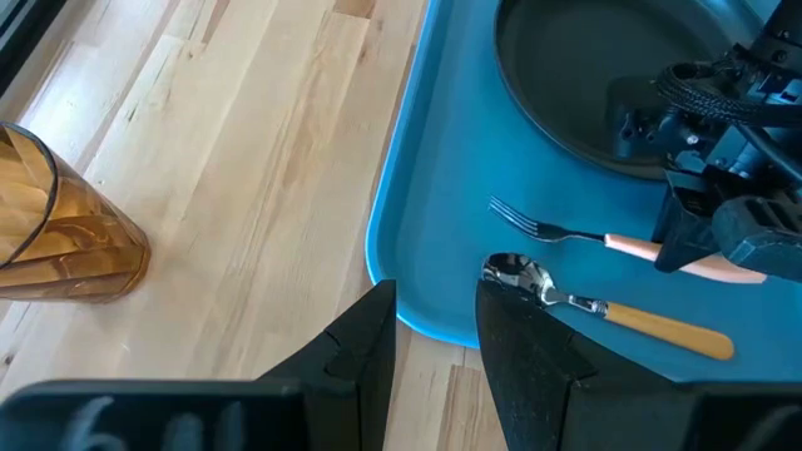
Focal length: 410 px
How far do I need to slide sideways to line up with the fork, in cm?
right by 20.3cm
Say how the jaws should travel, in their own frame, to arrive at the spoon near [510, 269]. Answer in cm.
right by 6.6cm; down by 7.3cm; forward by 17.0cm
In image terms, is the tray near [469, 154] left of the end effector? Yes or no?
no
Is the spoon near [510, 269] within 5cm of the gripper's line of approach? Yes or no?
no
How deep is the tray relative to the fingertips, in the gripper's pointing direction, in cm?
24.9cm
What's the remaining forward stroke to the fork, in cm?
15.8cm
